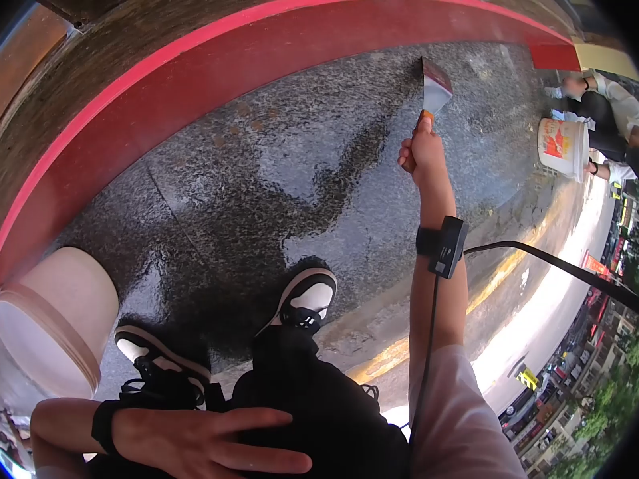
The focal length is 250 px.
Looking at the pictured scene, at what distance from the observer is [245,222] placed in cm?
41.0

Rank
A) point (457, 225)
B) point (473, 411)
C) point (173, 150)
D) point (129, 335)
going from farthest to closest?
point (129, 335)
point (173, 150)
point (457, 225)
point (473, 411)

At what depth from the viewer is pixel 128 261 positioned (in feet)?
1.16

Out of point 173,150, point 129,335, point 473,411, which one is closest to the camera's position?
point 473,411

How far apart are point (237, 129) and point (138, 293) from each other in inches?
14.60

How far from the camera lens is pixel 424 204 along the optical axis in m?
0.32

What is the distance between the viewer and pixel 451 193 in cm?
30.4

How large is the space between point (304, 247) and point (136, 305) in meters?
0.38

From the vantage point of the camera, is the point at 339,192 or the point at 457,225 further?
the point at 339,192

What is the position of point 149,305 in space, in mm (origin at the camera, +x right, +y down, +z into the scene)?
(-346, 137, 401)

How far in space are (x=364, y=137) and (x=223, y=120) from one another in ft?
0.81

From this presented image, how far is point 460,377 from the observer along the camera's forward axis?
0.19 metres

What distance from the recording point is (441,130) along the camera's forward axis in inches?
18.04

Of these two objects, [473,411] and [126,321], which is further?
[126,321]

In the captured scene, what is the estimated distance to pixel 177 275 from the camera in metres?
0.40

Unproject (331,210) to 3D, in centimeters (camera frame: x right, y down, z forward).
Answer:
(2.2, -5.3, 45.4)

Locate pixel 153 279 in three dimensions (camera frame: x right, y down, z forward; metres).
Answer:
(-0.315, 0.077, 0.385)

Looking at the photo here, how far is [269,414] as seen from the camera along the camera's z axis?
0.12 metres

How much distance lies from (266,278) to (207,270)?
116mm

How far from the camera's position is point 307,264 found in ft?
1.58

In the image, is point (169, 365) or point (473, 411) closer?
point (473, 411)

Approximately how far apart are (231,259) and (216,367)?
31.6cm

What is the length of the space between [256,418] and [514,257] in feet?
4.62
